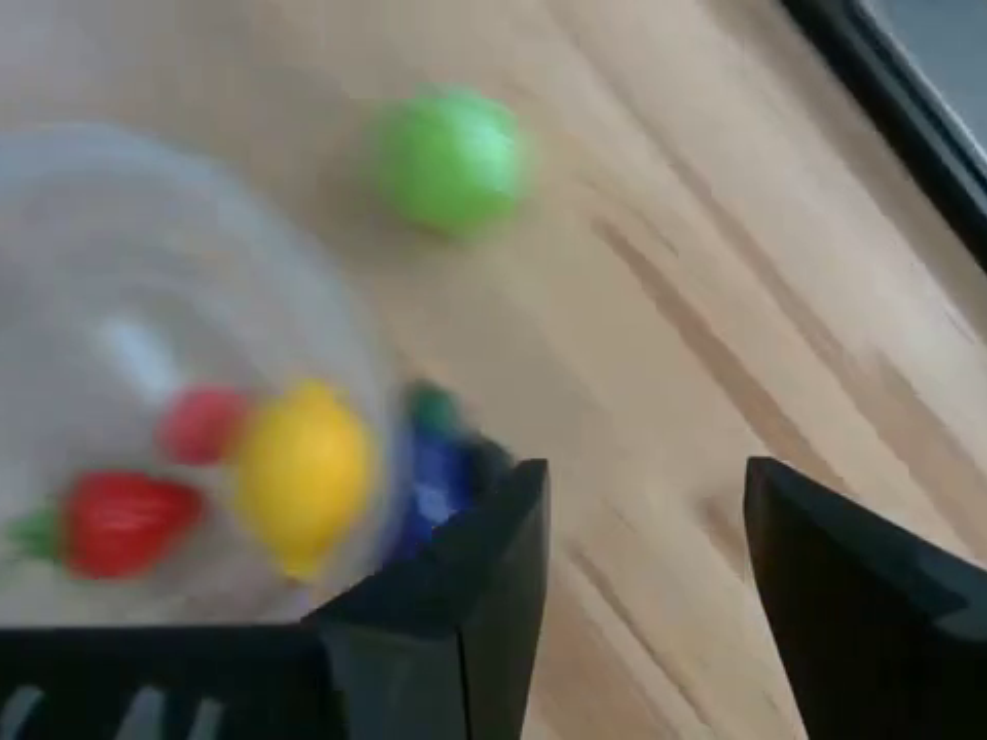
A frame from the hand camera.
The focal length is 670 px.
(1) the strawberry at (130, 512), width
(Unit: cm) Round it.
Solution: 3 centimetres
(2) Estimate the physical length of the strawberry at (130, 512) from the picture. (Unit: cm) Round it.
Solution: 6 centimetres
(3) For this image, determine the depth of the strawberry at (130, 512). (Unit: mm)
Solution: 200 millimetres
